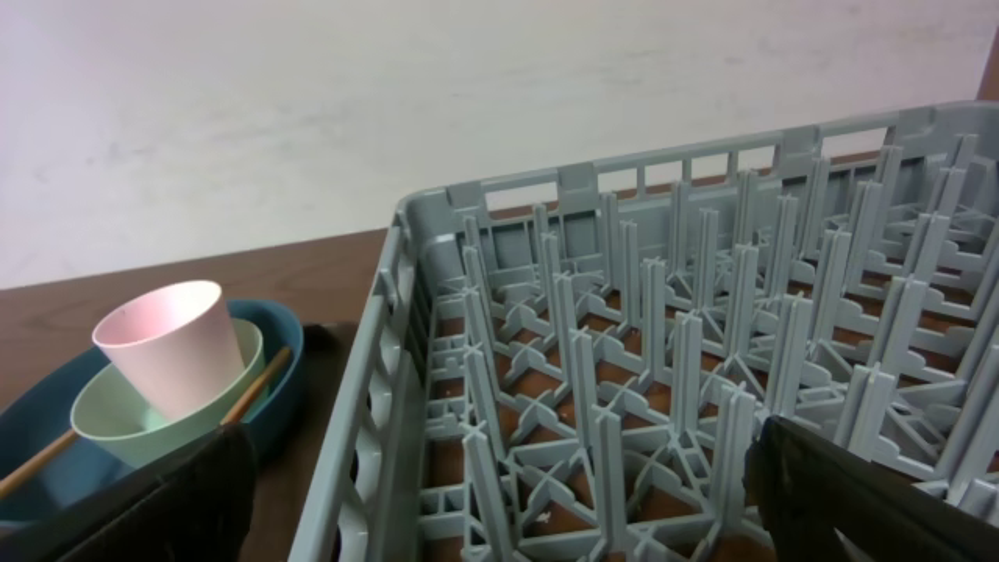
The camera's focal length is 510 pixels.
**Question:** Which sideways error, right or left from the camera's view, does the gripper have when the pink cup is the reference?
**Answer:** right

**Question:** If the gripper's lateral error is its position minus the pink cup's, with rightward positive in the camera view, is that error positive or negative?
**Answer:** positive

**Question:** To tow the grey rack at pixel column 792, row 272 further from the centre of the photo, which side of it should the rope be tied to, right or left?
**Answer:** right

